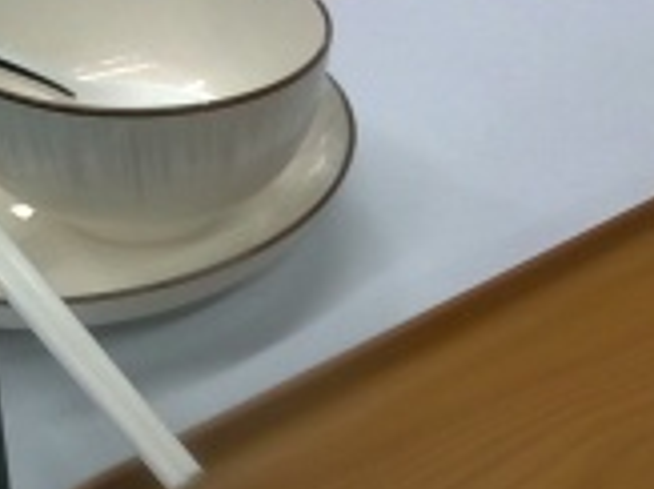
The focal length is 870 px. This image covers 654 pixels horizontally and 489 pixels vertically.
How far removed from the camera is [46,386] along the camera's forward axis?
23.4 centimetres

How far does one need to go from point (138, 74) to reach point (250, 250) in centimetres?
9.6

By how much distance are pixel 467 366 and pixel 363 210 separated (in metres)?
0.086

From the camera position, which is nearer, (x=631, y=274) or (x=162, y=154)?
(x=162, y=154)

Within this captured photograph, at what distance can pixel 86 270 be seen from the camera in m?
0.266

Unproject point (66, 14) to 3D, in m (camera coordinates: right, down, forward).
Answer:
(-0.086, -0.076, 0.288)

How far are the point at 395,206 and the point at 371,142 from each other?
0.143 ft

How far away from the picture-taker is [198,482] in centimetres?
20.5

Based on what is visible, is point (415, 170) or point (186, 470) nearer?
point (186, 470)

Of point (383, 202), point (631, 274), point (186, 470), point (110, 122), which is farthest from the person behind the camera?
point (383, 202)

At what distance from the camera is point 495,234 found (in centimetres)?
30.3

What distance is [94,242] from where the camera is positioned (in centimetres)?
27.3

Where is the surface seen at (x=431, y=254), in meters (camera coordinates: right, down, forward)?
(0.034, 0.004, 0.292)

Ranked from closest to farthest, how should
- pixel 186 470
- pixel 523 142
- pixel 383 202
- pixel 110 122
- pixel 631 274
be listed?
pixel 186 470
pixel 110 122
pixel 631 274
pixel 383 202
pixel 523 142

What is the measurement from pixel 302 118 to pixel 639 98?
20.3 cm

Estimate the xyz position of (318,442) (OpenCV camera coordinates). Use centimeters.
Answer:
(-0.2, 5.0, 21.8)

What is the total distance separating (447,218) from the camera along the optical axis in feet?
1.013

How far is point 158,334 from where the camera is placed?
252 mm

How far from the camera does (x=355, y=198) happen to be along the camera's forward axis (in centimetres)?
31.6

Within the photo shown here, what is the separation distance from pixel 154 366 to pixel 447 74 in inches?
8.40

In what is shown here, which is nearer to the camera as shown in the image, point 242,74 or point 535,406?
point 535,406

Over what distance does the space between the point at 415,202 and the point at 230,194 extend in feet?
0.299

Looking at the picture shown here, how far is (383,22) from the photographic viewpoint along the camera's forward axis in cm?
43.3
